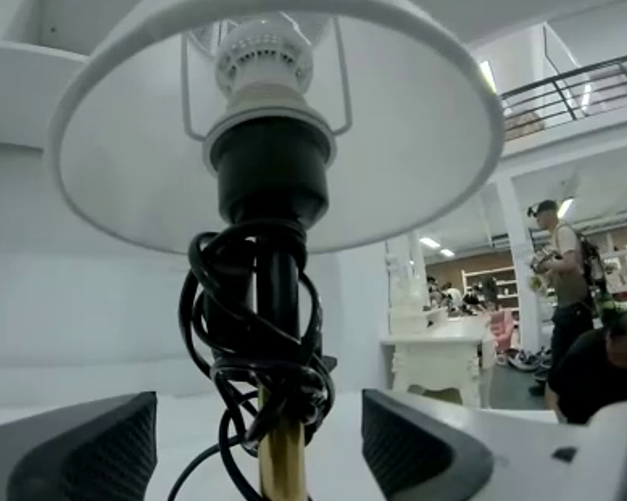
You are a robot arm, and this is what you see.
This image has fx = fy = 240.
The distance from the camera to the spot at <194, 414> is 31.8 centimeters.
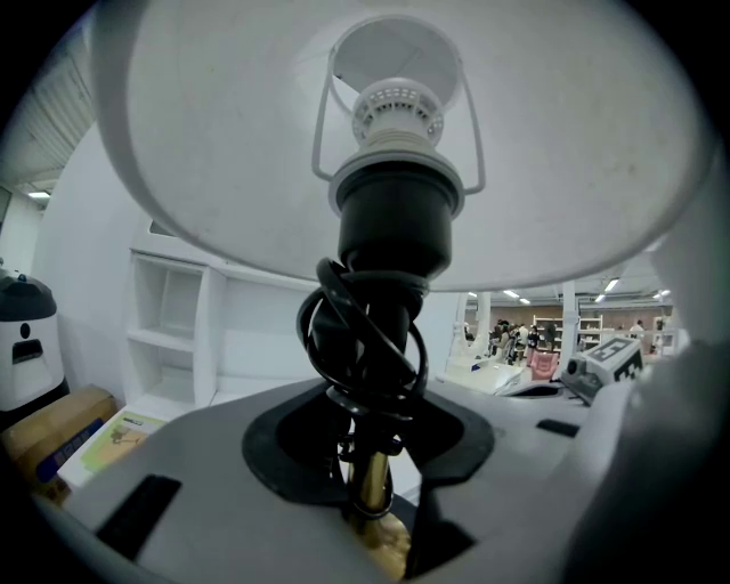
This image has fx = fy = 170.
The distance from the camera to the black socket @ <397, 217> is 7.7 centimeters.
